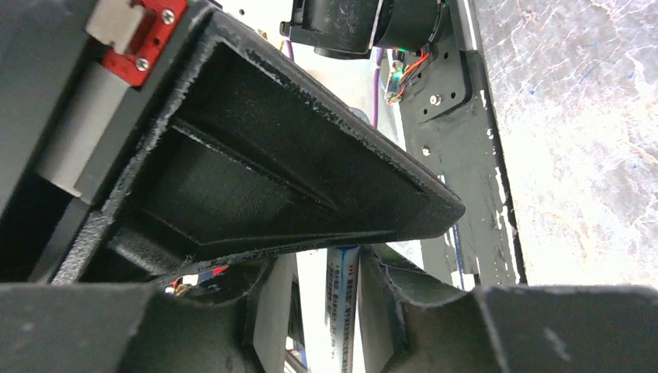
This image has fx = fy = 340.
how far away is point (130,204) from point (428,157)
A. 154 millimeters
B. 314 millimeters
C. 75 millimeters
B
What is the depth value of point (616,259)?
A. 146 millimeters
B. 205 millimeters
B
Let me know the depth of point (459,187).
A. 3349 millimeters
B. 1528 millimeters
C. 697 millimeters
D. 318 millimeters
D
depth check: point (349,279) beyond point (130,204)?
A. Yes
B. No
A
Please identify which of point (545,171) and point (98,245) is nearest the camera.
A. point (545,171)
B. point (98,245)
B
